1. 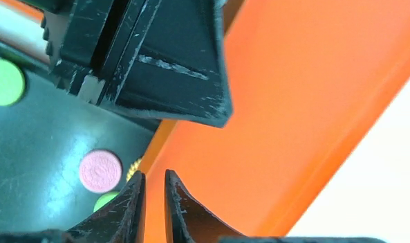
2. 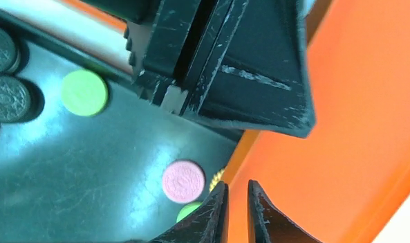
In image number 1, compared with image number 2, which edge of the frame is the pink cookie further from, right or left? Right.
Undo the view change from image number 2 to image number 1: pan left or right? Left.
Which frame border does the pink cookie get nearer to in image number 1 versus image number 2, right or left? Left.
